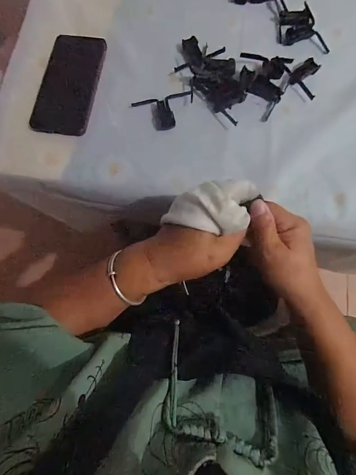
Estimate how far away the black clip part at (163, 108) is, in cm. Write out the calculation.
Edges: (130, 107), (192, 94)
Physical span ≈ 9.0 cm
Apparent span = √((192 − 130)² + (107 − 94)²) = 63 px
Focal length ≈ 280 px
Depth = focal length × physical span / apparent span = 280 × 9.0 / 63 = 40.0 cm
